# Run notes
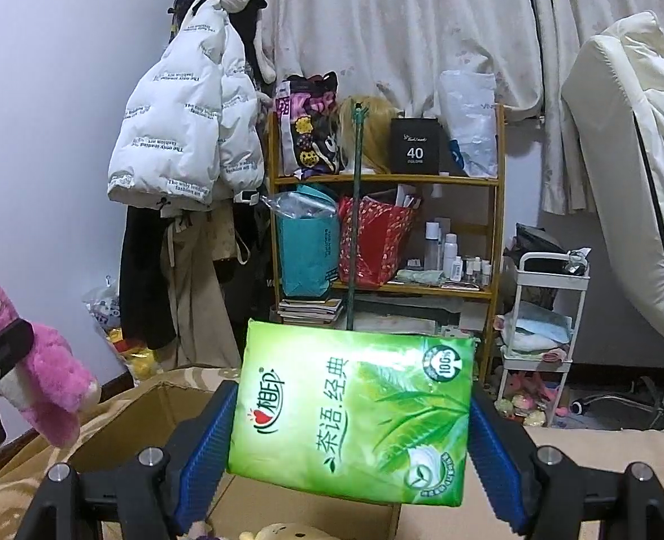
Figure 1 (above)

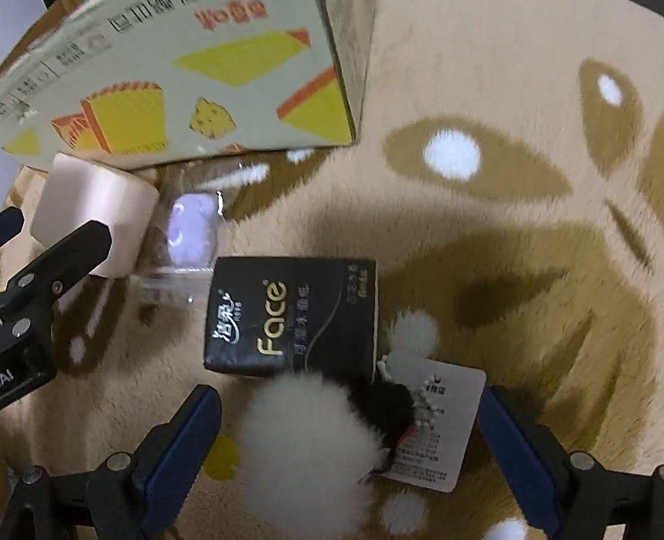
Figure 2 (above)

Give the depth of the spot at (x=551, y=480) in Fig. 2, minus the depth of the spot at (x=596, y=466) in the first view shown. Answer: -224 mm
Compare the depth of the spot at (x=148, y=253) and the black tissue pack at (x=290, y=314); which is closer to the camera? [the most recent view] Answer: The black tissue pack at (x=290, y=314)
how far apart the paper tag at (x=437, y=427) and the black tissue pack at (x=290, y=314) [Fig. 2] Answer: 71 mm
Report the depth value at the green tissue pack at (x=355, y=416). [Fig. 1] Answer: 92 mm
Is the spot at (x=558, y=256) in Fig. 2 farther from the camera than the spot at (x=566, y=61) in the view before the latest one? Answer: No
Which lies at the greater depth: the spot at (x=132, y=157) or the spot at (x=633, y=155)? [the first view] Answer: The spot at (x=132, y=157)
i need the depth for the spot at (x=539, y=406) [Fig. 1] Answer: 871 mm
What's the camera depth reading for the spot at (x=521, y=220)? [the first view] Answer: 1092 mm
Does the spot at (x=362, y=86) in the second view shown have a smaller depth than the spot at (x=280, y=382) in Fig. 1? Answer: No
